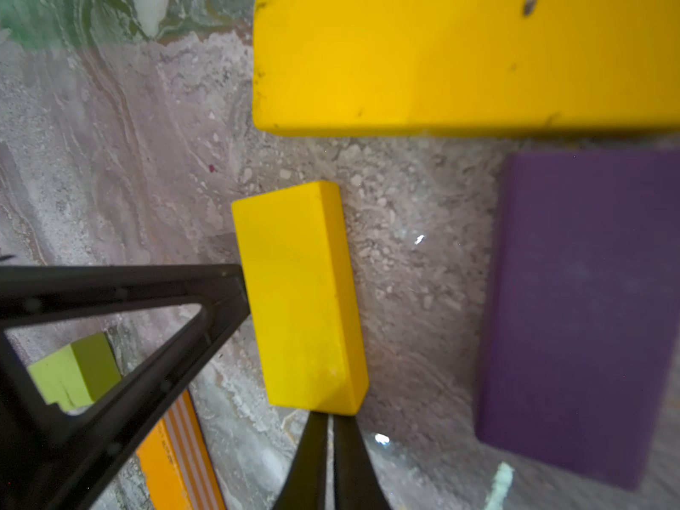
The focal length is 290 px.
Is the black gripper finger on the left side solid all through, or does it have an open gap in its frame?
It has an open gap
i need the depth for the short yellow block near (298, 300)
Report lengths in mm.
80
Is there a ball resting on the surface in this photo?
No
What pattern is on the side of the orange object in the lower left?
Lengthwise stripes
Estimate the real-world distance between the purple block near (595, 308) and the long yellow block near (471, 66). Report lengths in mm.
48
